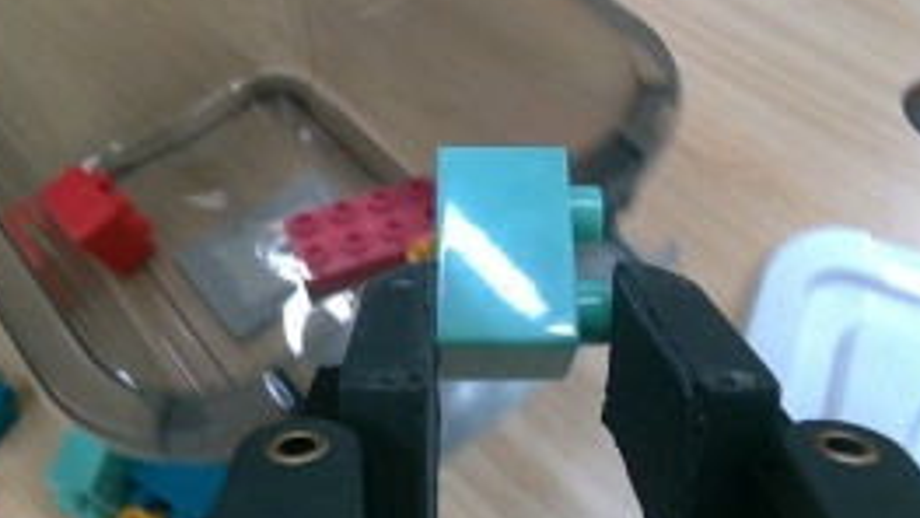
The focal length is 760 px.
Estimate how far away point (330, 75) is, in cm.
35.5
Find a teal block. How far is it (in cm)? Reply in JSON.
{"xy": [92, 467], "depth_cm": 23.4}
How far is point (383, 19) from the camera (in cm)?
29.8
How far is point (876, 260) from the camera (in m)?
0.299
